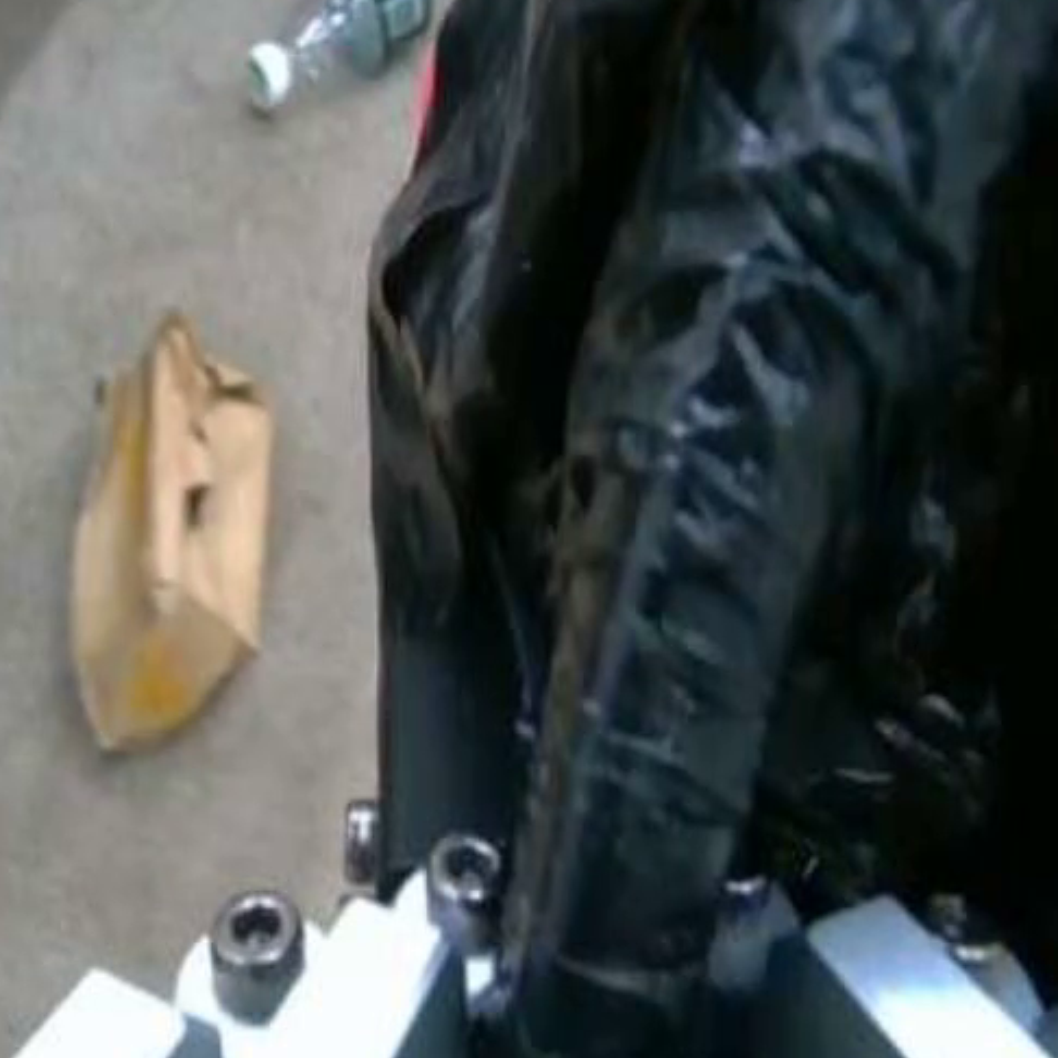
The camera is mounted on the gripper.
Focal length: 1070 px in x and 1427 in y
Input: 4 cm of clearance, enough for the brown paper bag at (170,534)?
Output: No.
